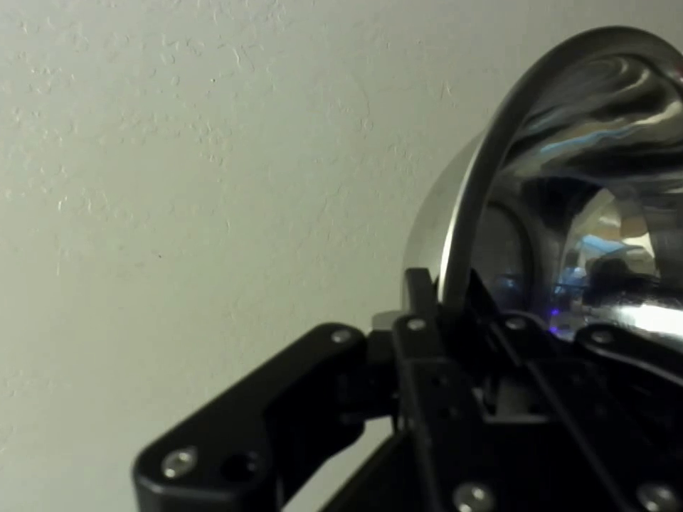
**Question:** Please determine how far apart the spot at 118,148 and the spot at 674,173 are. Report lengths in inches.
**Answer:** 15.5 in

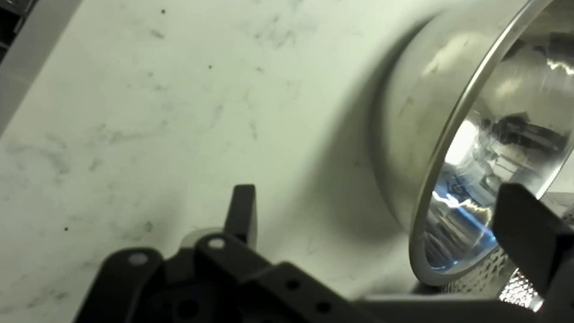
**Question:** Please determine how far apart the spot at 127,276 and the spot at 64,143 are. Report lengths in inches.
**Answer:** 3.2 in

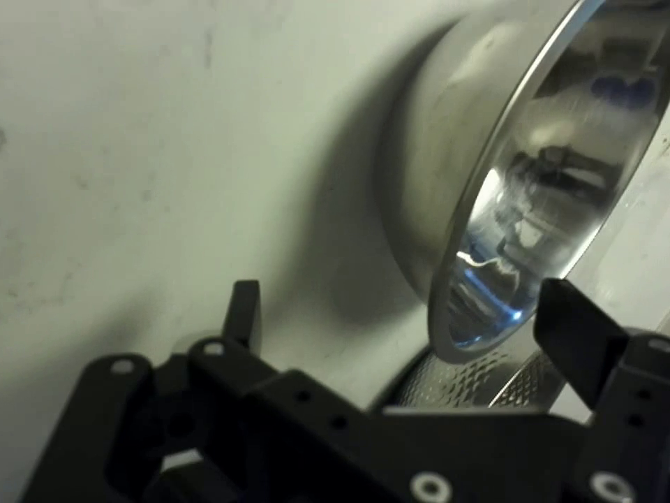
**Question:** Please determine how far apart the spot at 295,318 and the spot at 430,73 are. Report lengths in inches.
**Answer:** 5.3 in

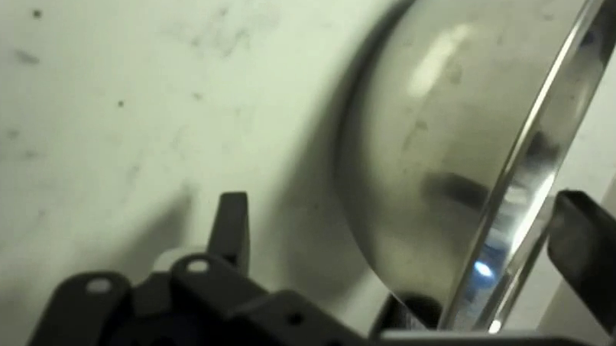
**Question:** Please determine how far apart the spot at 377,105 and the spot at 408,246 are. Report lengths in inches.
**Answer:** 2.0 in

